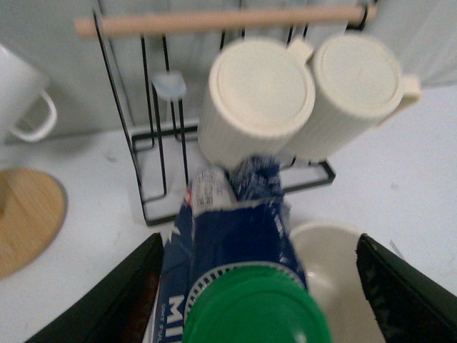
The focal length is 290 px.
my fingertips and the small white mug near (21, 97), less than 50 cm apart? Yes or no?
=> yes
I need to know which of the green cap near (250, 308) and the round wooden coaster near (25, 217) is closer to the gripper fingertips.
=> green cap
